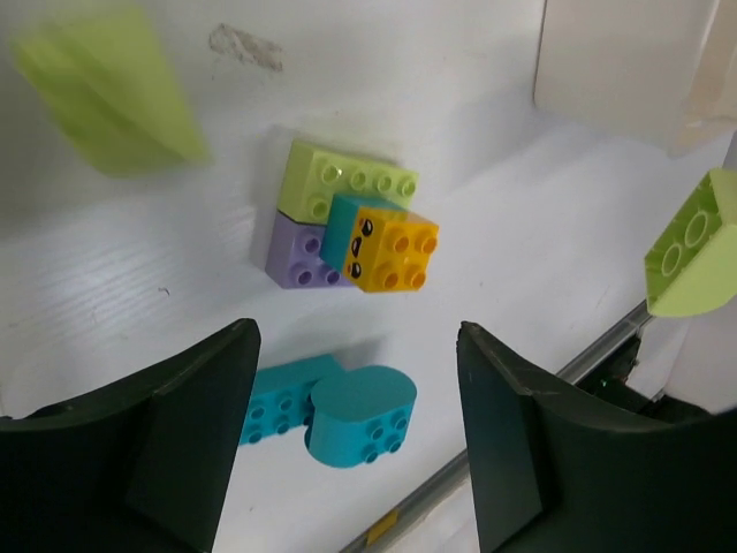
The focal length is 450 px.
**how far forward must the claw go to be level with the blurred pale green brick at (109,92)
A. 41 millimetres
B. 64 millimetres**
B. 64 millimetres

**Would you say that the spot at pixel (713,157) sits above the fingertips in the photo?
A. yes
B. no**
A. yes

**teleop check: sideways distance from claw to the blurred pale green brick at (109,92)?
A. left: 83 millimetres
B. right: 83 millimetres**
A. left: 83 millimetres

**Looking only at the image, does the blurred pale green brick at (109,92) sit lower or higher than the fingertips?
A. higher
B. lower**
A. higher

